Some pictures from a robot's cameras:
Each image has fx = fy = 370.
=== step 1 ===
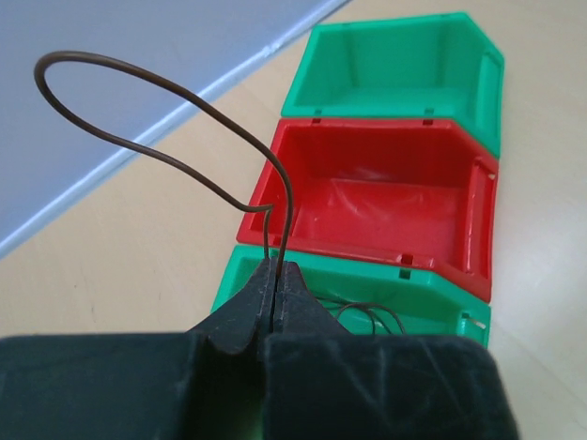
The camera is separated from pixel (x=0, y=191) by 44.7 cm.
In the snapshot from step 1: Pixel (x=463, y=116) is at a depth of 27.8 cm.
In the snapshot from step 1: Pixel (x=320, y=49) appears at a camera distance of 35.9 cm.
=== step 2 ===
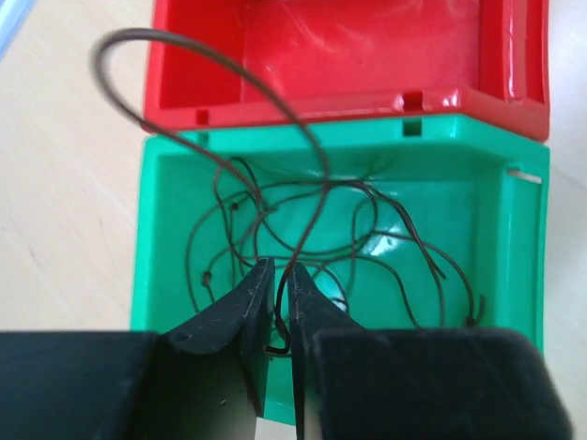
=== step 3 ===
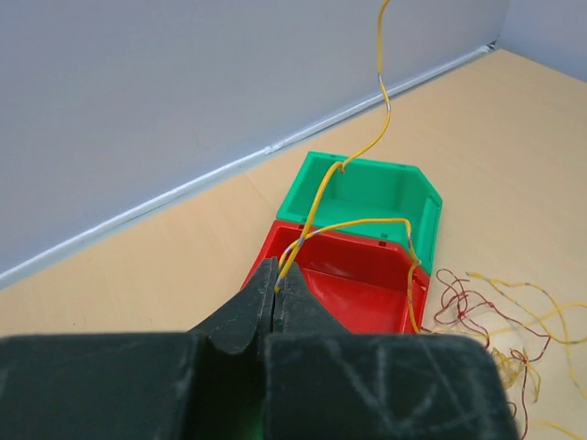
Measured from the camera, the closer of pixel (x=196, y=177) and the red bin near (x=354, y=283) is the red bin near (x=354, y=283).
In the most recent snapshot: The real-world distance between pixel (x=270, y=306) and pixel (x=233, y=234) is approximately 42.8 cm.
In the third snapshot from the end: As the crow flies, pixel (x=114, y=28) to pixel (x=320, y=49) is 22.9 cm.
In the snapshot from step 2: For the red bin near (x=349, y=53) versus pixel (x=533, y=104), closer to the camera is pixel (x=533, y=104).
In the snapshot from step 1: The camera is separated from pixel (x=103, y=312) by 37.5 cm.
